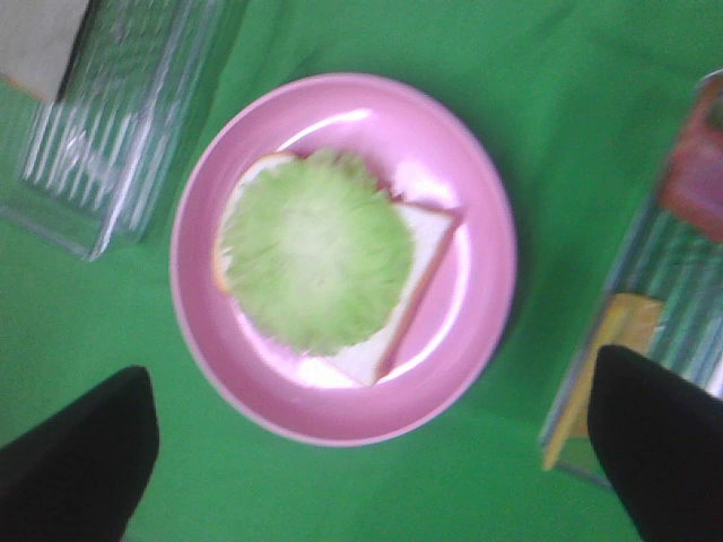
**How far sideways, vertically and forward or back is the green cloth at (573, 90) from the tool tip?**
0.120 meters to the right; 0.043 meters up; 0.218 meters forward

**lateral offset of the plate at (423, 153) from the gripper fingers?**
0.040 meters to the right

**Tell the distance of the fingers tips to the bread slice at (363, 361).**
0.209 meters

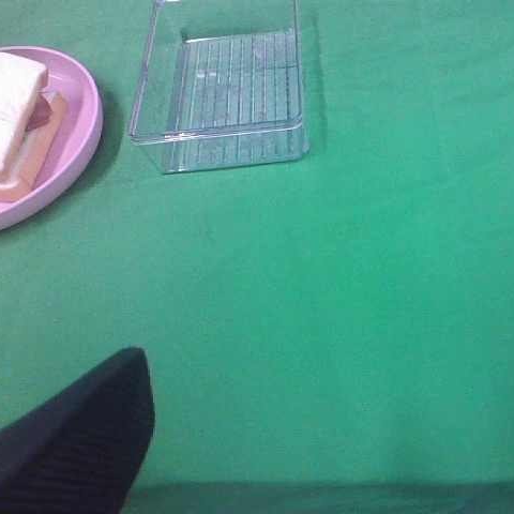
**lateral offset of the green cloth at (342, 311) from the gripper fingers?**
0.008 meters to the right

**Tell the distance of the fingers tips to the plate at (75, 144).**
0.417 meters

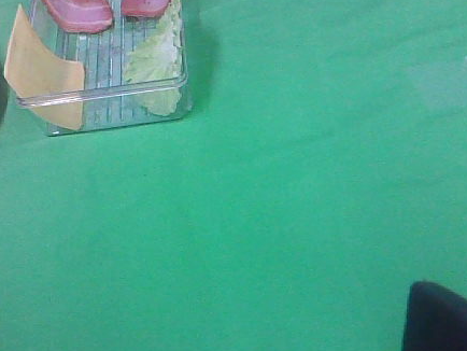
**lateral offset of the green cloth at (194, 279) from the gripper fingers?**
0.008 meters to the right

